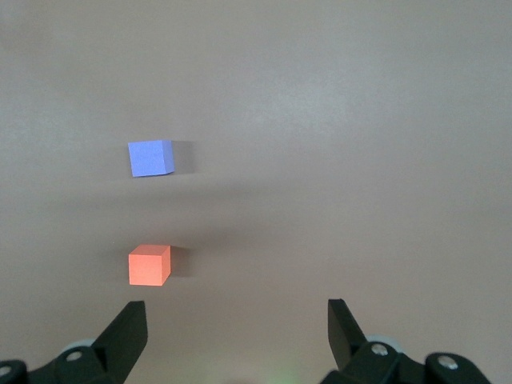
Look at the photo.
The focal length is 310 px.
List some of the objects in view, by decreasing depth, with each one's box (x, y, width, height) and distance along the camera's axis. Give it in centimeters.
orange cube: [129, 244, 42, 42], 57.3 cm
blue cube: [128, 140, 46, 37], 53.5 cm

